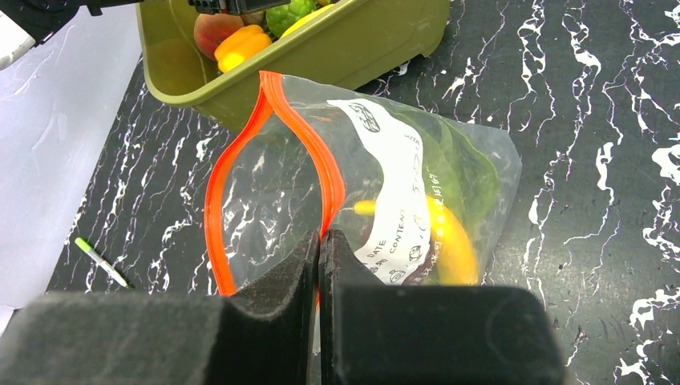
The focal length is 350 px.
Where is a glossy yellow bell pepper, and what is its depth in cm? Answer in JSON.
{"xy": [248, 40], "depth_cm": 48.3}
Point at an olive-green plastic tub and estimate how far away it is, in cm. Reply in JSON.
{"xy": [364, 36], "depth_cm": 37.8}
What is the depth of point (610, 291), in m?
0.329
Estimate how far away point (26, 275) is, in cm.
63.5
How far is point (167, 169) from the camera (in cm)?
59.7
